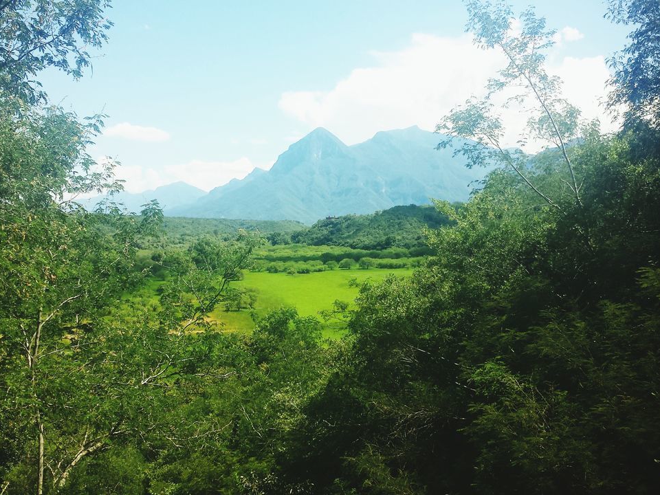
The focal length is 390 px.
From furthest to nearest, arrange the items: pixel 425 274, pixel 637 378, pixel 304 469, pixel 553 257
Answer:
pixel 425 274 > pixel 304 469 > pixel 553 257 > pixel 637 378

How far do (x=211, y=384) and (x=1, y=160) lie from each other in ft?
46.6

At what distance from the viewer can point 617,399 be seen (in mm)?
7780

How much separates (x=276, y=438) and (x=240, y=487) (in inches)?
152

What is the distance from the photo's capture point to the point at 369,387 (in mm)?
16130

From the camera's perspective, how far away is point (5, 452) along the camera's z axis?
13806mm

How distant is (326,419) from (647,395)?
41.6 ft

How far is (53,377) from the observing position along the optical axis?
32.1 feet

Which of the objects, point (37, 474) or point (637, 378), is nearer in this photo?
point (637, 378)

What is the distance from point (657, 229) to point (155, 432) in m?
17.6

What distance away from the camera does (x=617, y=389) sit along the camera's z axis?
8.10 m

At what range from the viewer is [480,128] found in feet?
50.7

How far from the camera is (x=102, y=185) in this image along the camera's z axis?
13.0 m

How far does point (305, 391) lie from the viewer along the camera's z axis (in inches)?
886

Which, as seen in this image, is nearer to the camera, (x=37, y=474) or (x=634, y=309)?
(x=634, y=309)

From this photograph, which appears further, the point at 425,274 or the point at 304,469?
the point at 425,274

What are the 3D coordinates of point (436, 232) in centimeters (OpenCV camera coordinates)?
(531, -73, 1904)

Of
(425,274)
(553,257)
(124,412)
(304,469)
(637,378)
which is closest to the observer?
(637,378)

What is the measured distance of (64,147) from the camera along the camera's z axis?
12466mm

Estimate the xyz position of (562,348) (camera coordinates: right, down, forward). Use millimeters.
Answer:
(5904, 2552, 9609)

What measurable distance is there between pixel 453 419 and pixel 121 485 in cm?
1272

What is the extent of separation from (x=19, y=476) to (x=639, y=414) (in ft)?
57.3

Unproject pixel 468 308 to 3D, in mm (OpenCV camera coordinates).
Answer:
(5602, 2454, 15385)
